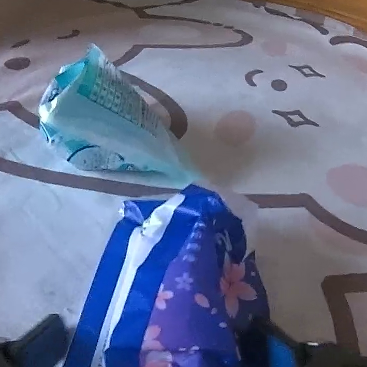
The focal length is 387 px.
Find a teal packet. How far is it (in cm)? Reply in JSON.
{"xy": [102, 119], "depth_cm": 18.4}
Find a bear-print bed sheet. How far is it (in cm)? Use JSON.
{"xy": [340, 145], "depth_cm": 25.8}
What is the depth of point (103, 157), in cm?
20.1
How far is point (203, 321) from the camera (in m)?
0.11
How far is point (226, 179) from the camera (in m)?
0.23
